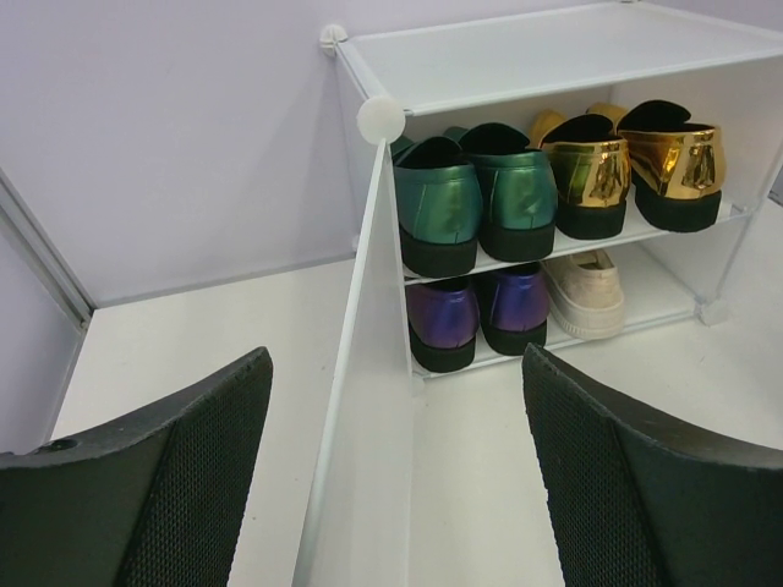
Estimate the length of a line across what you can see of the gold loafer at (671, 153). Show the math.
Actual size: about 15.5 cm
Endpoints: (645, 103), (708, 225)
Apparent size = sqrt((708 - 645)^2 + (225 - 103)^2) = 137 px
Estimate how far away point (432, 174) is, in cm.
42.3
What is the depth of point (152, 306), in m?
0.703
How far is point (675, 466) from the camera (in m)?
0.065
